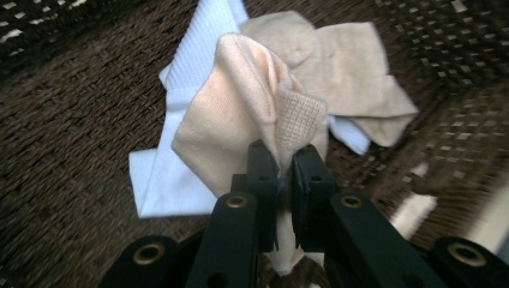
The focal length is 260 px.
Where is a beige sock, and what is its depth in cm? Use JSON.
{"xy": [251, 105], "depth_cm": 10.2}
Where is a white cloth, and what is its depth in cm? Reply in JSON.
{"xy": [172, 195], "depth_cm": 18.3}
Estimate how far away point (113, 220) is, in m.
0.183
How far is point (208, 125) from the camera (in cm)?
11.8
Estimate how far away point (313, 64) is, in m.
0.210
